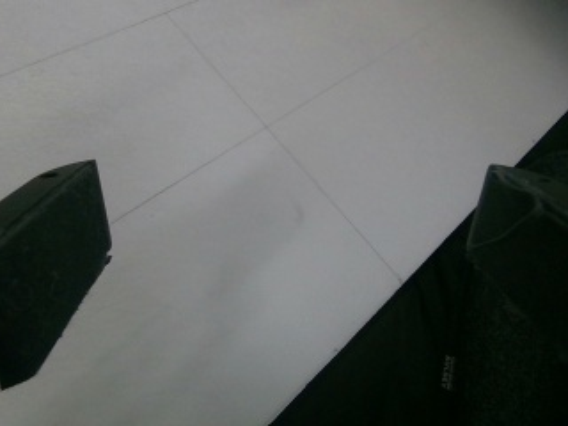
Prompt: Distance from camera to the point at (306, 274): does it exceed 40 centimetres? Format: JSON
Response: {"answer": false}

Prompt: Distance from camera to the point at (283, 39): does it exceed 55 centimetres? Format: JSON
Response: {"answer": false}

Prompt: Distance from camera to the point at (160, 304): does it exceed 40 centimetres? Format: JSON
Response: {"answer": false}

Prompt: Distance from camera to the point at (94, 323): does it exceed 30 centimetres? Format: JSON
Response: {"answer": false}

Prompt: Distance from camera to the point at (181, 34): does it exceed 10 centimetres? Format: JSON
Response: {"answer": true}

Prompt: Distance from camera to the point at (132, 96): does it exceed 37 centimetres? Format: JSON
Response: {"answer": false}

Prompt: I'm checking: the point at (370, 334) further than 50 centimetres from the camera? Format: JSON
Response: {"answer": false}

